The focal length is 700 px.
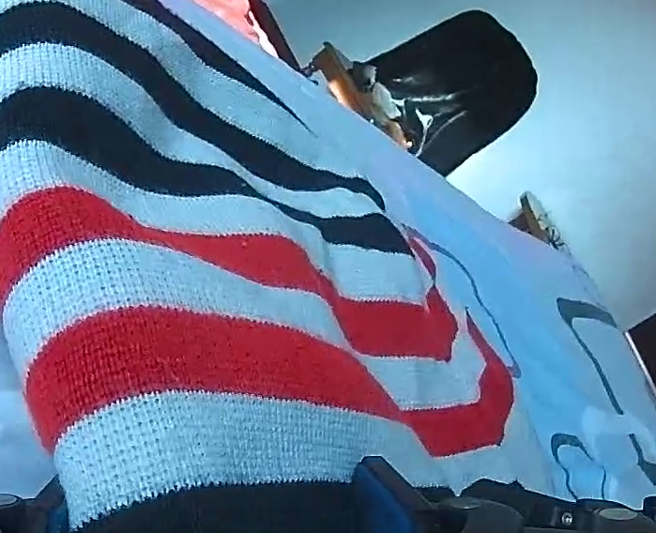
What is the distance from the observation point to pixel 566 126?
2.57 metres

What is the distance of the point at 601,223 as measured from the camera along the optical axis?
2.41 meters

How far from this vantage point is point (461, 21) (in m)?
2.75

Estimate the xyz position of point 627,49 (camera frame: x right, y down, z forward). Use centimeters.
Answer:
(118.2, -84.4, 247.6)

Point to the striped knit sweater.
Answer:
[232,310]

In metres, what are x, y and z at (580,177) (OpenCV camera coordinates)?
(0.948, -0.334, 2.500)

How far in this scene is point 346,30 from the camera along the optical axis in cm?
324.2

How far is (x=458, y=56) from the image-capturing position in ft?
8.94

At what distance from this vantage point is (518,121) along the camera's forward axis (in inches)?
105.84

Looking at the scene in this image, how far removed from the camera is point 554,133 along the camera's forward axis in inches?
102.09

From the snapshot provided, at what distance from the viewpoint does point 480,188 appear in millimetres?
2718
